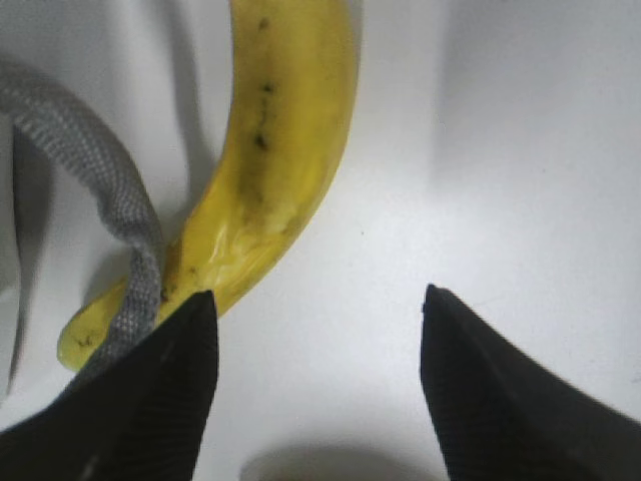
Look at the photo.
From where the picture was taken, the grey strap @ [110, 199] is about 0.145 m away.
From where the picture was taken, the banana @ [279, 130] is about 0.145 m away.
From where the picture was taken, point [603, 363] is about 0.187 m away.
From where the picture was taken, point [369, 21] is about 0.165 m away.
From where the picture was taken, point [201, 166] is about 0.192 m away.
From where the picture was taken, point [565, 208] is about 0.172 m away.
